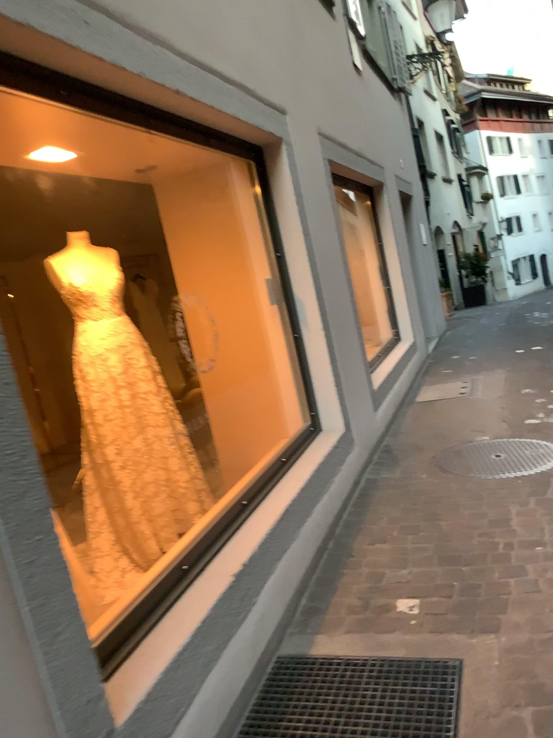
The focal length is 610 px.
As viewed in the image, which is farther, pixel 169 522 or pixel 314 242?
pixel 314 242

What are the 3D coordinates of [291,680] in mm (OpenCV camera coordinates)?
(53, 1077, 2059)

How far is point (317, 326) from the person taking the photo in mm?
3570

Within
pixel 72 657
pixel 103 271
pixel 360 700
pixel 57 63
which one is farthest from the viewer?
pixel 103 271

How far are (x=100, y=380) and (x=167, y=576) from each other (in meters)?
1.37

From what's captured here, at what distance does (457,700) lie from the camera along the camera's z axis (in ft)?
5.94

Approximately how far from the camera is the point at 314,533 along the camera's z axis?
2.83m

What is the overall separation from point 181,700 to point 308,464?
5.01 ft

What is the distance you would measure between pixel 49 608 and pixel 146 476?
1.90 metres

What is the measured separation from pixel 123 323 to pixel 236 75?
134 centimetres

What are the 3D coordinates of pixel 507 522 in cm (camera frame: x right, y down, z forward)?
(106, 73, 279)

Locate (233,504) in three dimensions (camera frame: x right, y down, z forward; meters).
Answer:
(-0.18, 0.63, 2.67)

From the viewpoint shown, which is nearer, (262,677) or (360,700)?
(360,700)

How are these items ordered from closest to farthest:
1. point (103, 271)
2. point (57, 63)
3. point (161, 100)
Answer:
point (57, 63)
point (161, 100)
point (103, 271)

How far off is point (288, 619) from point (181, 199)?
7.87 ft

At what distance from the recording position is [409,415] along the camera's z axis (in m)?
4.98

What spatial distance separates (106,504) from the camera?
10.7ft

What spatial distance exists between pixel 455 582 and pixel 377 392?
7.42 feet

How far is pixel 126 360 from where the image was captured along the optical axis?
3.19 metres

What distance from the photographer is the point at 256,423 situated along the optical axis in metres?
3.73

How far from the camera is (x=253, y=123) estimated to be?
3.04 m

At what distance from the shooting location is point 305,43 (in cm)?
422

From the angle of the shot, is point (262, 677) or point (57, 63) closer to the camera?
point (57, 63)
